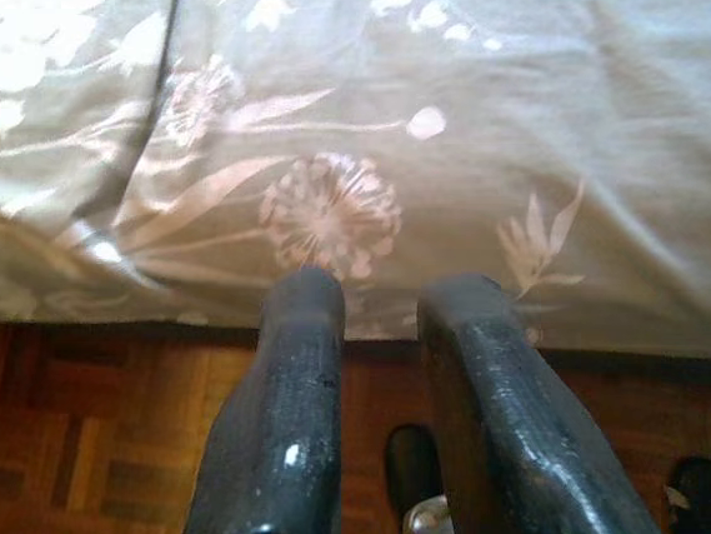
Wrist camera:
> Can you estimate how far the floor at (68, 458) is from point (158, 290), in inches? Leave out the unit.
22.5
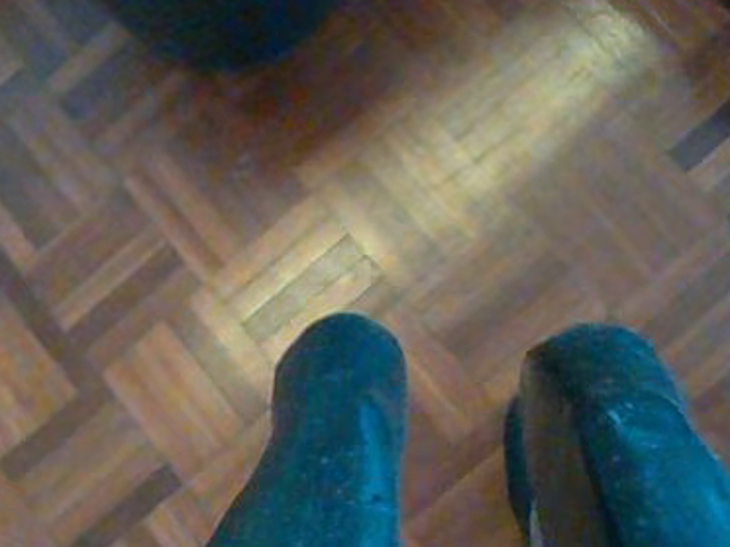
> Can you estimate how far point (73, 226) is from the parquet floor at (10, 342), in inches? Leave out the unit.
4.6
